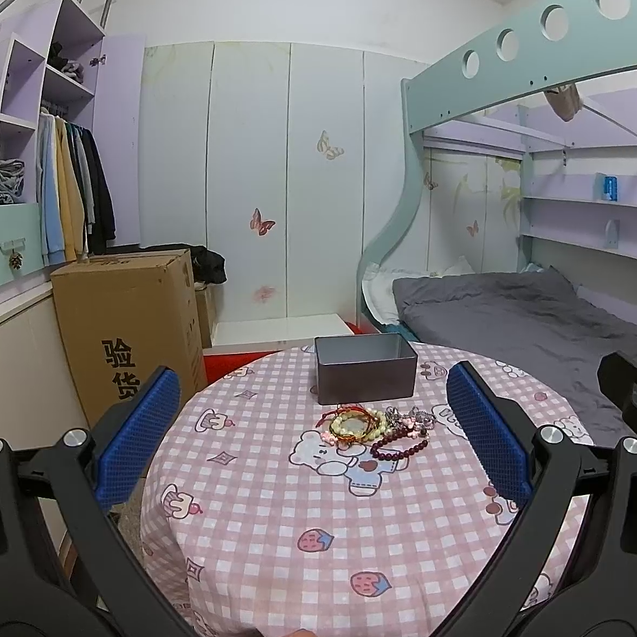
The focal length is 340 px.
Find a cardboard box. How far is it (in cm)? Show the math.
Location: (201, 291)
Edge pixels: (203, 283), (210, 347)
Size in the image = sqrt((210 - 203)^2 + (347 - 283)^2) = 64 px
Physical size ≈ 27.0 cm
Distance from the camera = focal length * physical size / size in the image = 340 * 27.0 / 64 = 143.4 cm
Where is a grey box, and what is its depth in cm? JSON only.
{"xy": [364, 367], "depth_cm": 43.5}
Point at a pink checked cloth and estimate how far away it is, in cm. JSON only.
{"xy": [271, 531], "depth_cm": 23.2}
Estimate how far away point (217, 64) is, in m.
1.398
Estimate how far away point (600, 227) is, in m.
1.248
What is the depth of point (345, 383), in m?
0.438
